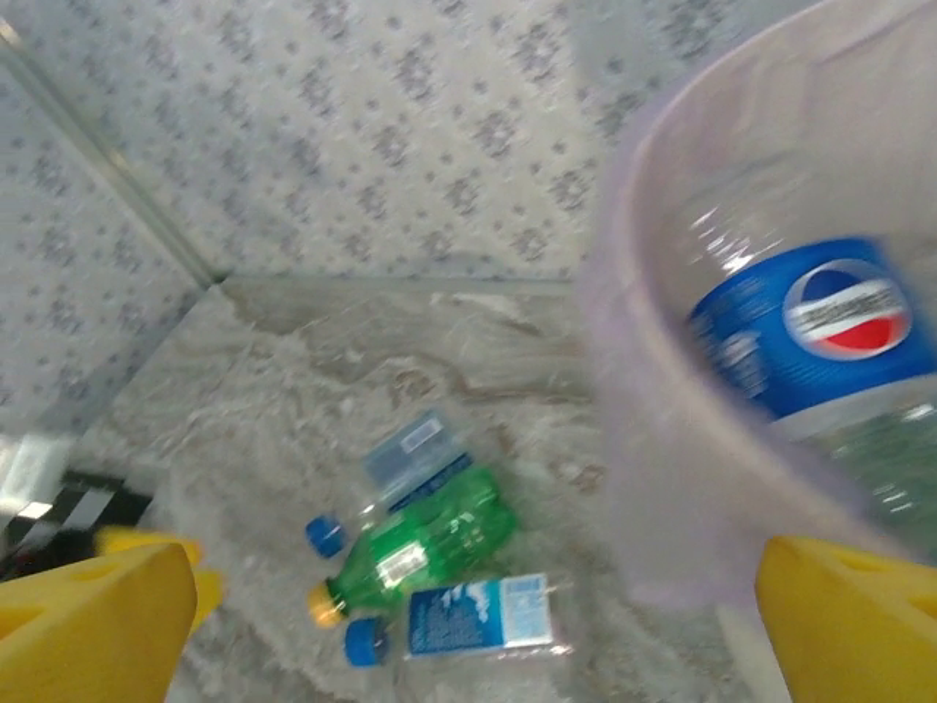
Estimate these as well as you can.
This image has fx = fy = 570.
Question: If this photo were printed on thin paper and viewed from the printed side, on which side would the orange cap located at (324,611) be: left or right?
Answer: left

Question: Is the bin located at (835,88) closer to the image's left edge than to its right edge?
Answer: no

